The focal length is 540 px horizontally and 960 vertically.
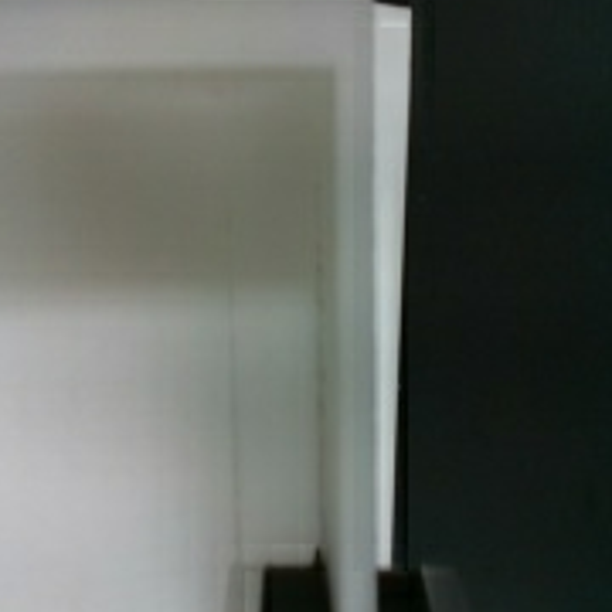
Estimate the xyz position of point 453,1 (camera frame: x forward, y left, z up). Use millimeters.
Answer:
(179, -49, 57)

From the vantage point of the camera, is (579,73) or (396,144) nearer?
(396,144)

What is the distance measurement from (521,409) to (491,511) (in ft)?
0.075

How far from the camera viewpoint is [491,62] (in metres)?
0.182

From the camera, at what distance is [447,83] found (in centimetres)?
18.1

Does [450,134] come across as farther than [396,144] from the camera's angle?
Yes

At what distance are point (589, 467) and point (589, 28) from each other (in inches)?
3.39

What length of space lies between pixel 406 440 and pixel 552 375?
5.4 centimetres

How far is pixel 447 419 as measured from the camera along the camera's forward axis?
18.7 centimetres

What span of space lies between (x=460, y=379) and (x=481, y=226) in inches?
1.20

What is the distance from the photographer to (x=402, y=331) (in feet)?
0.601

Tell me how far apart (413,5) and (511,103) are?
0.039m

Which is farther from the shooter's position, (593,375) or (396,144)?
(593,375)

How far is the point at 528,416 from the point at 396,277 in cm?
6.8

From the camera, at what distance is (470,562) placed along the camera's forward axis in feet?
0.625

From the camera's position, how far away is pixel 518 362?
0.188 m

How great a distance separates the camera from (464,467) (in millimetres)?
188

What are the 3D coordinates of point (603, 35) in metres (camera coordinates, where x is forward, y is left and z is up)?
(0.184, -0.101, 0.052)

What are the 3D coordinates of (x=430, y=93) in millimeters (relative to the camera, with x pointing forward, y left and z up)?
(180, -41, 40)

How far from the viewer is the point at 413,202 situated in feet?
0.595

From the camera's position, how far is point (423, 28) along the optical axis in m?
0.179
